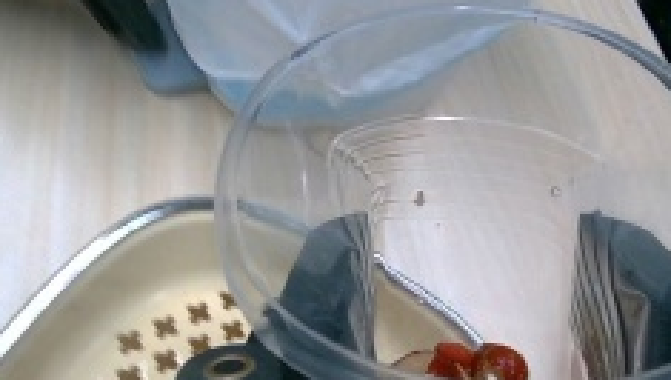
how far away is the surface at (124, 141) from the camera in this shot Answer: 360 millimetres
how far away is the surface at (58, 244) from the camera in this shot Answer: 320 millimetres
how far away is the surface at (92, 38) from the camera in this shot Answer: 392 millimetres
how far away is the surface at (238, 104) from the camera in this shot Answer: 368 millimetres
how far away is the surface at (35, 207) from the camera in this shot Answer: 327 millimetres
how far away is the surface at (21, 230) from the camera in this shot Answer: 319 millimetres
